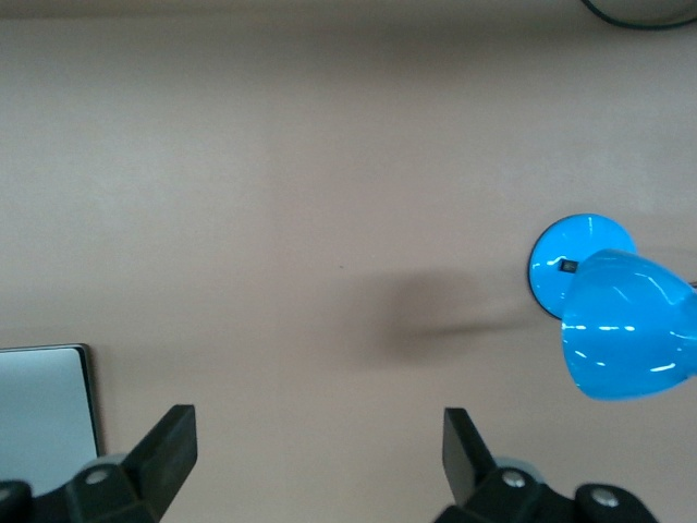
To line up with the blue lamp at 627,313, the gripper must shift right.
The distance between the lens and the blue lamp at 627,313 is 0.298 m.
Measured in the wrist cam image, the blue lamp at 627,313's vertical distance from the end effector's aim line is 0.008 m up.
